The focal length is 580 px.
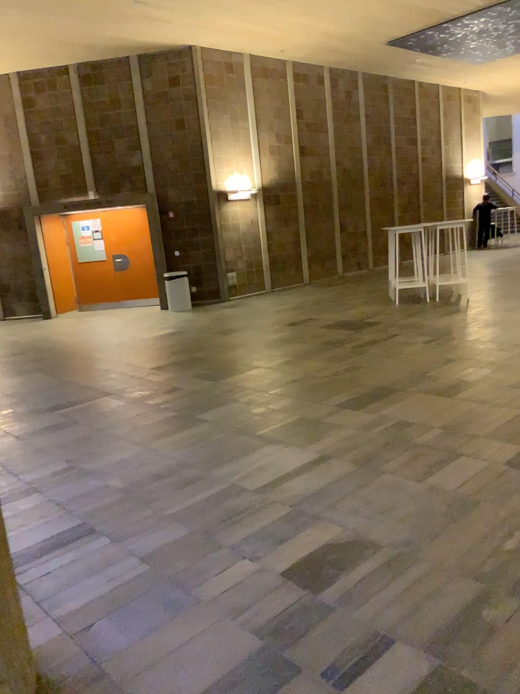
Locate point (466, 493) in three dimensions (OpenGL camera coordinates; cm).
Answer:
(104, -77, -289)

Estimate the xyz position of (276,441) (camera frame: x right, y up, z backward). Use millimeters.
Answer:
(117, -687, -3861)

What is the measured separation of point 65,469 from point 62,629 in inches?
64.9

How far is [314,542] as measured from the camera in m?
2.59

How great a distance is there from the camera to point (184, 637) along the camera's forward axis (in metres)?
2.06

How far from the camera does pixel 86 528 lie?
9.57 feet

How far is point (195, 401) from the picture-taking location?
4.91 metres

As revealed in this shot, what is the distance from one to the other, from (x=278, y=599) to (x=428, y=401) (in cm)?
246

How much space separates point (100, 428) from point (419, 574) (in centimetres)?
285

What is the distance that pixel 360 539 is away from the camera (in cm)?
258

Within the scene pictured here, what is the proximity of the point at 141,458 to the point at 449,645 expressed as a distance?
7.74 ft

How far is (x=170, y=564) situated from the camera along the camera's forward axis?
8.29ft

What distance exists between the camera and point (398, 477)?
3.15m

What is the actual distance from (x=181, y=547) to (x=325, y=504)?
2.49ft

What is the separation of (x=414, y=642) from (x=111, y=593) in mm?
1198

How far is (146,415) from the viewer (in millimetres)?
4668

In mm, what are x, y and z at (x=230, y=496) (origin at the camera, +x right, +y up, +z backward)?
(-156, -852, -3131)

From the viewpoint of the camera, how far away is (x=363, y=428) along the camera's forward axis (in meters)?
3.93
